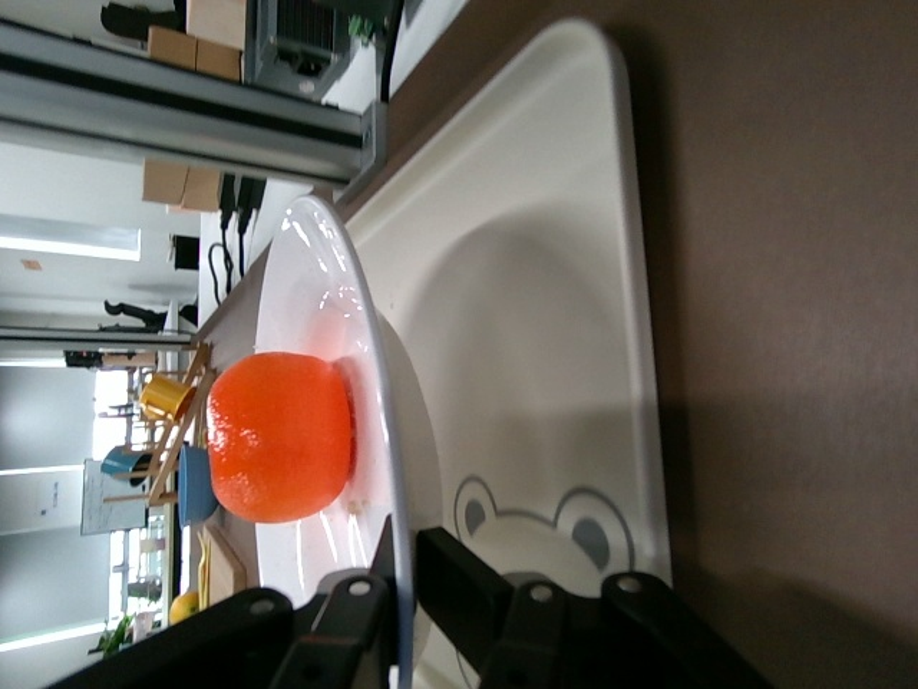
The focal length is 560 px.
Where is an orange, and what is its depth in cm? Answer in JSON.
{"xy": [278, 409], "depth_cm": 21.3}
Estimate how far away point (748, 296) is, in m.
0.136
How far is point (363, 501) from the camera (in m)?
0.231
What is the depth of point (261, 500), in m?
0.214
